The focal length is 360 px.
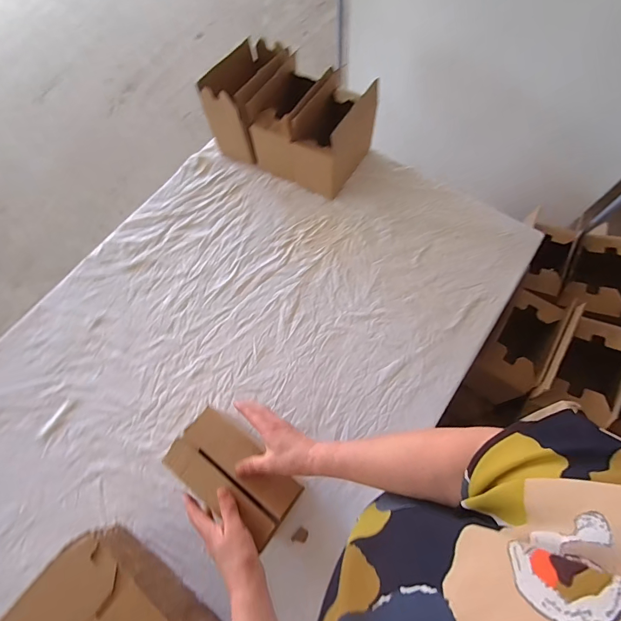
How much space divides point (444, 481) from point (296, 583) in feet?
1.209

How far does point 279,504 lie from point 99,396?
45.3 cm

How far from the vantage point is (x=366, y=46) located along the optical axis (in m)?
1.035

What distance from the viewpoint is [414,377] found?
706 millimetres

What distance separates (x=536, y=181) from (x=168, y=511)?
109.7 cm

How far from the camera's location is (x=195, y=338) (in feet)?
2.485

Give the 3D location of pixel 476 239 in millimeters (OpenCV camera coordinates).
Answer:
(372, -159, 809)

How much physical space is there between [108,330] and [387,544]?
0.688m

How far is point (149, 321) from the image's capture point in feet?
2.545

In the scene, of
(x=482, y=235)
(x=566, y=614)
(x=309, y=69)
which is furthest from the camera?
(x=309, y=69)

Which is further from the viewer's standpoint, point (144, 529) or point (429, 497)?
point (144, 529)

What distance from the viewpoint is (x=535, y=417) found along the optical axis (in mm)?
330

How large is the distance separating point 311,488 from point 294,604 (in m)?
0.164

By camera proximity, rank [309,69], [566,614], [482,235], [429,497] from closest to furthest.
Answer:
[566,614]
[429,497]
[482,235]
[309,69]

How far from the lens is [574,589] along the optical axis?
173 millimetres

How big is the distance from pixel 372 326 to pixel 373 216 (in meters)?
0.275

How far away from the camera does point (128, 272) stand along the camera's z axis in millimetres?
819

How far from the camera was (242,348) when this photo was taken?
0.744 metres

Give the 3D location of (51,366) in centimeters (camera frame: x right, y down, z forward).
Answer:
(-53.3, 11.6, 74.2)

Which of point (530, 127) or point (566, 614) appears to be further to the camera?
point (530, 127)

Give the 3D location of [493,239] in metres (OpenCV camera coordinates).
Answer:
(0.408, -0.158, 0.804)

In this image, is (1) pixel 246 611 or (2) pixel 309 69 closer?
(1) pixel 246 611

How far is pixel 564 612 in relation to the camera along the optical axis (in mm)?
170
